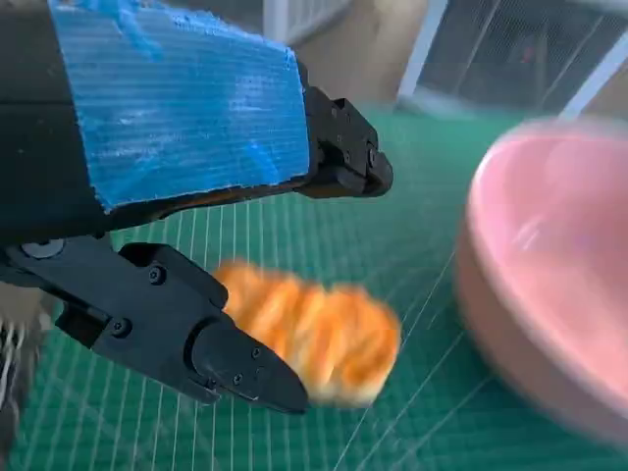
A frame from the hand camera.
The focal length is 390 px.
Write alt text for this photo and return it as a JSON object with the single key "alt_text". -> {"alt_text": "A black robotic gripper with blue tape above an orange and cream bread-like item on a green gridded mat, beside a pink bowl."}
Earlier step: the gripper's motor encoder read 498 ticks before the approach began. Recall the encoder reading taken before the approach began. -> 498 ticks
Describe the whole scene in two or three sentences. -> A black gripper with a patch of blue tape reaches in from the left over a green mat marked with grid lines. Beneath it is a blurry orange and cream item that looks like bread, and a pink bowl sits on the right. The background is out of focus.
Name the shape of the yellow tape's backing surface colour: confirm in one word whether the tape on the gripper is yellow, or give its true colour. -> Blue
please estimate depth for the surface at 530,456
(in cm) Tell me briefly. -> About 21.3 centimetres from the camera.
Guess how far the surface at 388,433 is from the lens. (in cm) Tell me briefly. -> 21.1 centimetres from the camera.
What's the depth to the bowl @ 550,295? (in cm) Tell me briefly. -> 27.0 centimetres, roughly.
